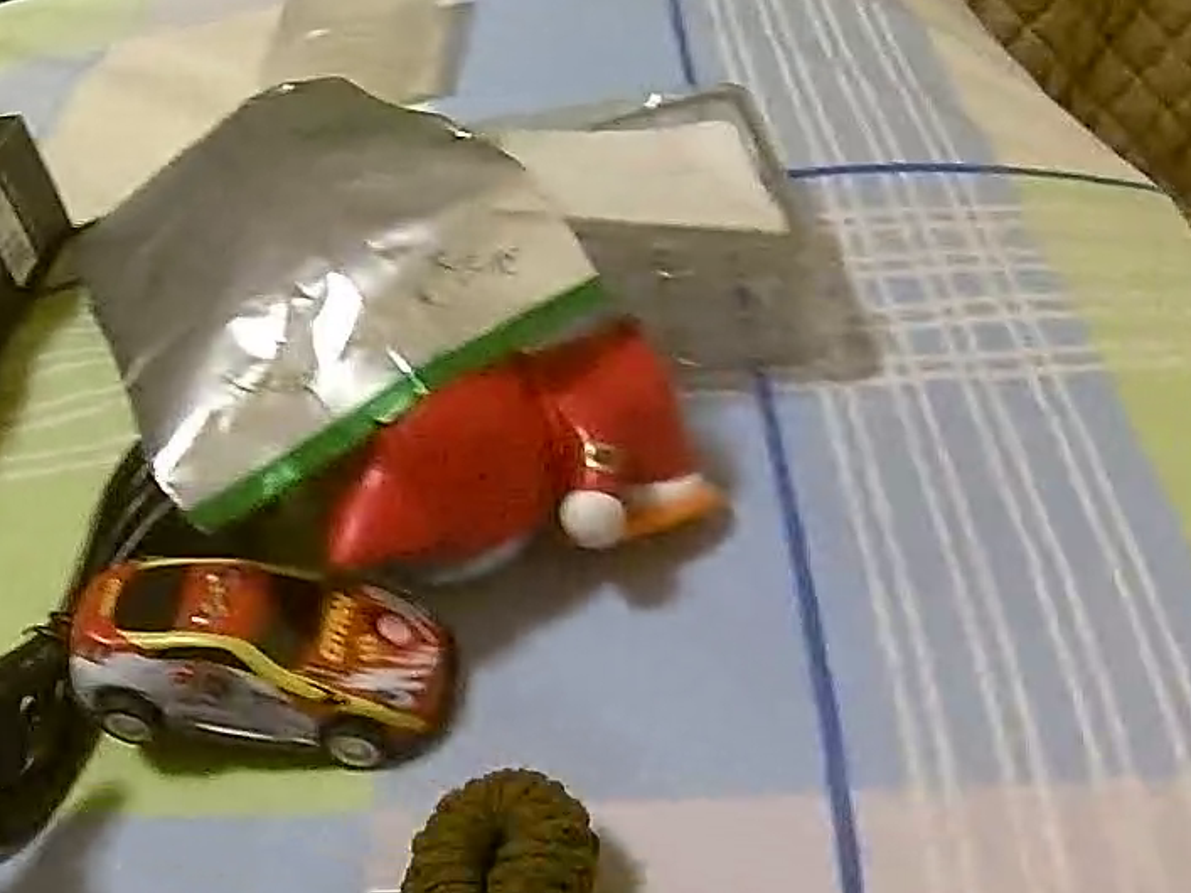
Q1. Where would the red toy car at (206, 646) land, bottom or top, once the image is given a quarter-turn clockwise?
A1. top

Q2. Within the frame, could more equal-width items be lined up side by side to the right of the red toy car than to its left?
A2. yes

